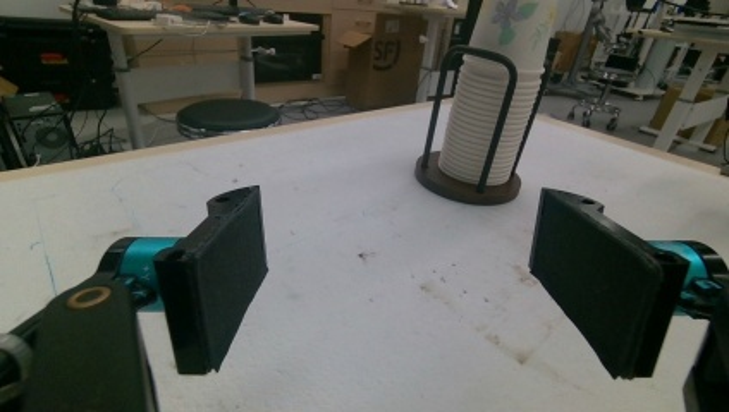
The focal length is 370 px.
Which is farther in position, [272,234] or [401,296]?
[272,234]

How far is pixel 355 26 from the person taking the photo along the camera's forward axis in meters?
2.873

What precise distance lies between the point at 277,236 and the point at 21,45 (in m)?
2.709

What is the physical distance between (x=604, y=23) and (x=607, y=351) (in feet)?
15.031

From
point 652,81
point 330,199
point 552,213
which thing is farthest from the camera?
point 652,81

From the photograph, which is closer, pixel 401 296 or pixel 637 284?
pixel 637 284

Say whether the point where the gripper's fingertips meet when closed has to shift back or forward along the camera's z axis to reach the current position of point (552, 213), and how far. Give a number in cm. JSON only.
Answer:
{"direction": "back", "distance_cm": 1.7}

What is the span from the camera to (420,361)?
19.6cm

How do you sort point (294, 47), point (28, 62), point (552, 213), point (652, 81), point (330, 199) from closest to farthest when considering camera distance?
point (552, 213) < point (330, 199) < point (28, 62) < point (294, 47) < point (652, 81)

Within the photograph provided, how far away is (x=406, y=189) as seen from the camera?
1.198 ft

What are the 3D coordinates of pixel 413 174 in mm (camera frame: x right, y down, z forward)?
(52, -34, 399)

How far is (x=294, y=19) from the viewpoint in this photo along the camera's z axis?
2.643 m

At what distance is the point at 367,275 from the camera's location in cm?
25.2

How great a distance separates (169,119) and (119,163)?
208.6 centimetres

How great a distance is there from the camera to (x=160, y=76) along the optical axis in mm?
1869

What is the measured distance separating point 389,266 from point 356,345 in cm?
7.2

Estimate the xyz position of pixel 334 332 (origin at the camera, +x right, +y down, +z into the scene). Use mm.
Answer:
(-17, 70, 208)

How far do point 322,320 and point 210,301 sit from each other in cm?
14.9

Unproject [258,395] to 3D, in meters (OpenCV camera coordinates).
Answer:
(-0.049, 0.088, 0.172)

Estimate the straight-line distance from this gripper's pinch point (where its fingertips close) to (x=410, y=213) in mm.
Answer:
216

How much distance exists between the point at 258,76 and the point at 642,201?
2.754 metres

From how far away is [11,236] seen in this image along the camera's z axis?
0.253 metres

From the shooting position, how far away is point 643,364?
69 mm

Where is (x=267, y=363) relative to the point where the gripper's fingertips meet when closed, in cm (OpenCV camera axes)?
(-5.9, 7.2, 7.4)

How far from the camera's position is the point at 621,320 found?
0.234ft

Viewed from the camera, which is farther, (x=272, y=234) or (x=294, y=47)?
(x=294, y=47)

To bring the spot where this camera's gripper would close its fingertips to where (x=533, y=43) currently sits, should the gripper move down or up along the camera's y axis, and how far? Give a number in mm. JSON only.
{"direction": "up", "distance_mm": 139}
